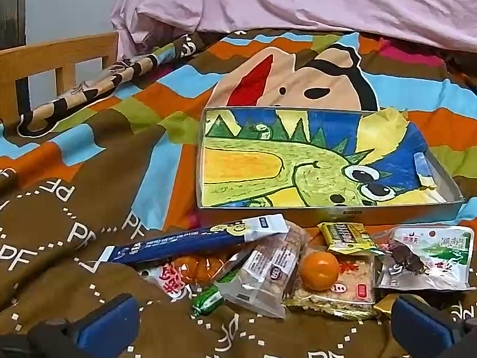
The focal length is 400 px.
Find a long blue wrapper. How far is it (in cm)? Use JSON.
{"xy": [225, 235], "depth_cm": 34.7}
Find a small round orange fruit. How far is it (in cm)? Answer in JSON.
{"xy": [320, 266], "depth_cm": 33.1}
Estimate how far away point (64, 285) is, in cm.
28.5
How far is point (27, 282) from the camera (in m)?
0.27
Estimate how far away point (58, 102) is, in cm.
55.3
